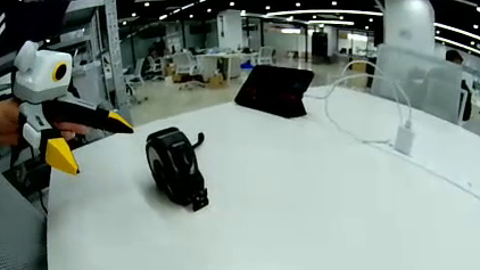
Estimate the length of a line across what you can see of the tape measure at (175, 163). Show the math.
Physical span ≈ 9.9 cm
Opposite edges: (173, 127), (179, 204)
Span in pixels = sqrt((179 - 173)^2 + (204 - 127)^2) = 77 px
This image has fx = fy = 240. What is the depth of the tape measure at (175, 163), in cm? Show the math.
Distance from the camera = focal length * physical span / span in pixels = 240 * 9.9 / 77 = 30.9 cm
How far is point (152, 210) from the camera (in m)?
0.292
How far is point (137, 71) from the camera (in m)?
4.969
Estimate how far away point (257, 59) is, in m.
4.840
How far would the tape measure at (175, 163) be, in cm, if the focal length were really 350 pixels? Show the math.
Distance from the camera = focal length * physical span / span in pixels = 350 * 9.9 / 77 = 45.0 cm
